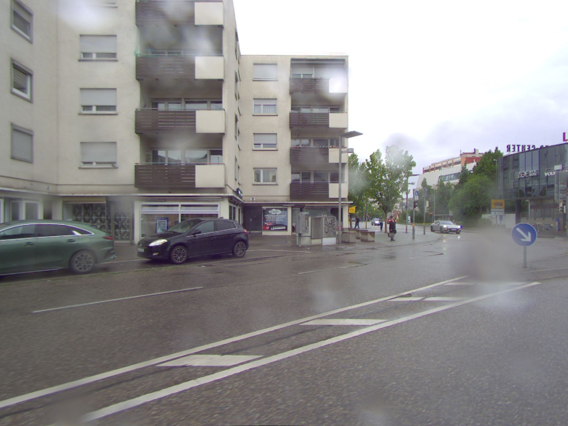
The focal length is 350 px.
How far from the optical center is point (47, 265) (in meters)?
8.78

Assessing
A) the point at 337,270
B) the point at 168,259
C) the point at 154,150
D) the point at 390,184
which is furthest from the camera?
the point at 390,184

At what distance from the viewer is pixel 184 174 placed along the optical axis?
18.2m

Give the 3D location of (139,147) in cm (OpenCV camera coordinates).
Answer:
(-787, -343, 1878)

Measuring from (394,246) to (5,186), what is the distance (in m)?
17.8

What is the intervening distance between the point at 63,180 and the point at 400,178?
30528 millimetres

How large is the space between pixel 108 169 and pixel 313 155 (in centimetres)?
1590

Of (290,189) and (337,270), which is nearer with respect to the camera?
(337,270)

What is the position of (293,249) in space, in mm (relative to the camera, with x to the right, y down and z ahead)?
(394, 1561, 15510)

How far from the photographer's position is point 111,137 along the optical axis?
723 inches

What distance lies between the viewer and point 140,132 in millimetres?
18764

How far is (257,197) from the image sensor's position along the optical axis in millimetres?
28845

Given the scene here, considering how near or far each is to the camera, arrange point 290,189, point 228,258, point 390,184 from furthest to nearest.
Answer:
point 390,184, point 290,189, point 228,258

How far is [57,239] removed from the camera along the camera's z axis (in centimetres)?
892

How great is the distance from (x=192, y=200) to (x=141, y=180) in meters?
2.83

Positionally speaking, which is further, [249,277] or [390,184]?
[390,184]

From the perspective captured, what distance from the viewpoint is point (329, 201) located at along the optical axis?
28.8m

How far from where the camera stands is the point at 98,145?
18411 millimetres

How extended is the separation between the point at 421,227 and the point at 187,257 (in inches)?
1159

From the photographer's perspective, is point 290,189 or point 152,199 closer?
point 152,199

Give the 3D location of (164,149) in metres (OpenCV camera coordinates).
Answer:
(-6.98, -3.52, 20.09)

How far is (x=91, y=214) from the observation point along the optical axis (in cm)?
1923

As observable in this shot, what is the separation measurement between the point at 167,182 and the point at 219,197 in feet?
9.23
